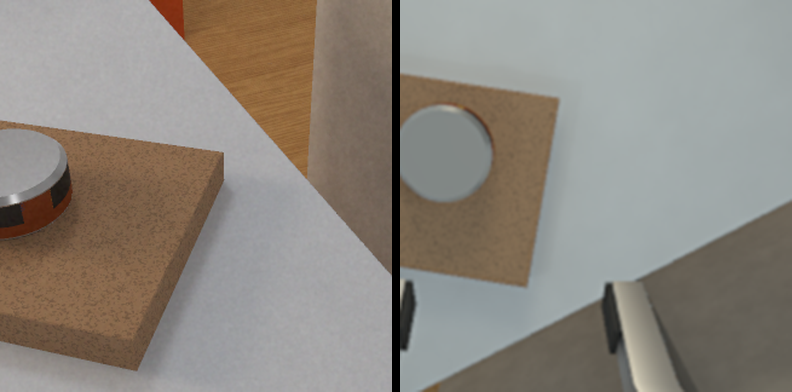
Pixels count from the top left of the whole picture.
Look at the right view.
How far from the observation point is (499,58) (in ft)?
1.487

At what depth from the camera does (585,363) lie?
3.401 ft

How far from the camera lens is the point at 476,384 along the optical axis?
3.782ft

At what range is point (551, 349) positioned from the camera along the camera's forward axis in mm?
1143

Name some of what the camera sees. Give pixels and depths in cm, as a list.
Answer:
- can (444, 151): 40.6 cm
- box (446, 230): 45.9 cm

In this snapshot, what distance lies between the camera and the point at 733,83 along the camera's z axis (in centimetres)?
48.9

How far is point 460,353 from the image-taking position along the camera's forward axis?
52.1 cm

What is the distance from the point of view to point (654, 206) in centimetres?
50.8
